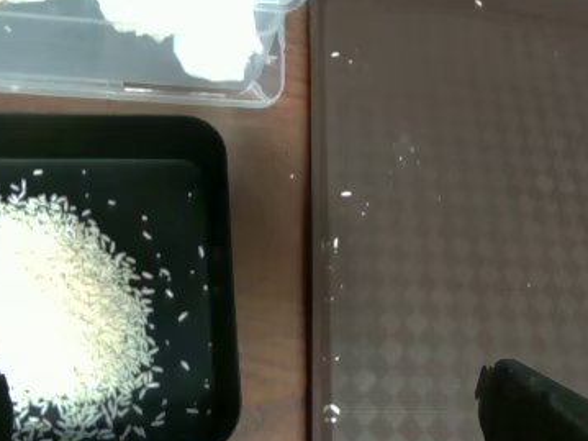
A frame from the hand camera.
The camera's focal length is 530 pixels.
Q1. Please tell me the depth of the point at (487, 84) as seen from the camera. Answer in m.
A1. Its depth is about 0.422 m.

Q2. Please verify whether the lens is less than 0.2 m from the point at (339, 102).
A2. no

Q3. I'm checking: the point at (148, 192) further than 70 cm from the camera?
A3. no

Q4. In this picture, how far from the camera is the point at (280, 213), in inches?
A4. 13.7 in or so.

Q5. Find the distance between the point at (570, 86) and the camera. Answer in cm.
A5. Around 44.0 cm.

